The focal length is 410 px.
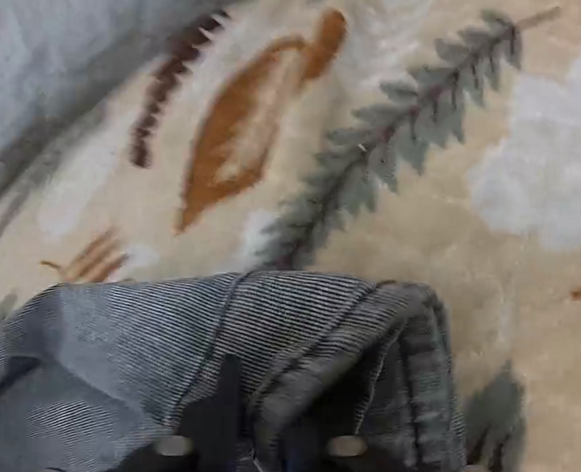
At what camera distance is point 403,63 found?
22.6 centimetres

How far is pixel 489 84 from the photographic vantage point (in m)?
0.194

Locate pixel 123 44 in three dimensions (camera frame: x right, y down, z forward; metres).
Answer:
(-0.149, -0.178, 0.328)

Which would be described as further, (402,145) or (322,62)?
(322,62)

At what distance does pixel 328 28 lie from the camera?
247mm

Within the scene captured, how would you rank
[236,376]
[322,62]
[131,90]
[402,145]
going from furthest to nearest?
[131,90] > [322,62] > [402,145] > [236,376]

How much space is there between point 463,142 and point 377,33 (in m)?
0.111

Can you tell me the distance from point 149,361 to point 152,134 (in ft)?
0.709

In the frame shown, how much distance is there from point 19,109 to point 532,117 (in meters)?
0.425

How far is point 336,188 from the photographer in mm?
201

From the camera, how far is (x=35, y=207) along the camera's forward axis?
1.099 feet

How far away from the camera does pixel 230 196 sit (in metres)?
0.231

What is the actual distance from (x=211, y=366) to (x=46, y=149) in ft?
1.234

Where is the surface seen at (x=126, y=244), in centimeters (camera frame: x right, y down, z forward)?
(-10.5, 0.5, 25.2)

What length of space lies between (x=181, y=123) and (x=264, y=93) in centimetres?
6.8

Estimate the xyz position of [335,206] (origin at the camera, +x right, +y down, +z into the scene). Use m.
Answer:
(0.021, -0.014, 0.194)

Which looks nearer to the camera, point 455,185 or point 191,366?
point 191,366

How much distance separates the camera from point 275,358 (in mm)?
116

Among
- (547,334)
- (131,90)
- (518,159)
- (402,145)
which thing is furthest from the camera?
(131,90)

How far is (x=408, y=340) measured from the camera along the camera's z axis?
11.8cm

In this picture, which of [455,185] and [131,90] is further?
[131,90]

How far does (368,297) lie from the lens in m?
0.122

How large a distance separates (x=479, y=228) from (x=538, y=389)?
71 mm
